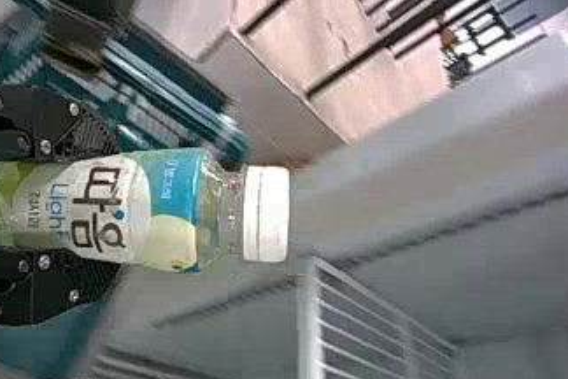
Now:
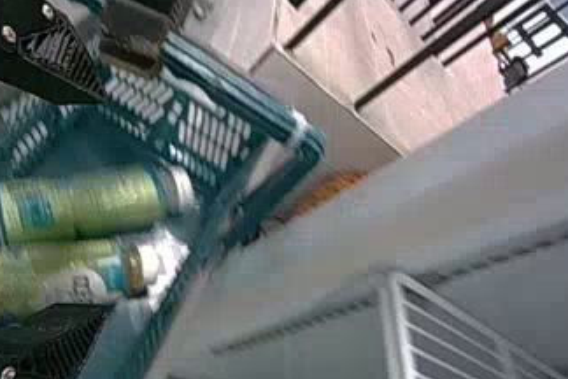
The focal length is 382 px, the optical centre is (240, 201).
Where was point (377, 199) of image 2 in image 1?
[299, 192]
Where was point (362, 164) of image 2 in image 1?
[310, 150]
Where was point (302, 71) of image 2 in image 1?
[256, 57]
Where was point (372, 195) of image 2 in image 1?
[295, 189]
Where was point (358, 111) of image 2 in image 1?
[309, 99]
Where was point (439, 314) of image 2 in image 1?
[351, 293]
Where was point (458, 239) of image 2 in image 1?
[365, 229]
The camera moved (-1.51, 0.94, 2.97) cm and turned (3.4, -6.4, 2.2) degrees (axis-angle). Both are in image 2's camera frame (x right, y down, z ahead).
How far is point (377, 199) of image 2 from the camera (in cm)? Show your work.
In image 1: (299, 192)
Lens distortion: small
Corrected for the turn = (299, 192) rotated by (-3.4, 6.4, -2.2) degrees = (344, 212)
Disparity in x = 344 − 377 = -33 px
Pixels from centre = 344 − 240 = 104 px
Depth = (focal length × move right − pixels from centre × move ahead) / disparity = (382 × (-1.51) − 104 × 2.97) / (-33) = (-576.82 − 308.88) / (-33) = -885.7 / (-33) = 26.8 cm
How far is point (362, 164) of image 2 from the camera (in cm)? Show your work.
In image 1: (310, 150)
Lens distortion: small
Corrected for the turn = (310, 150) rotated by (-3.4, 6.4, -2.2) degrees = (353, 168)
Disparity in x = 353 − 362 = -9 px, too small to triangulate
Depth by eye ≈ 99.4 cm
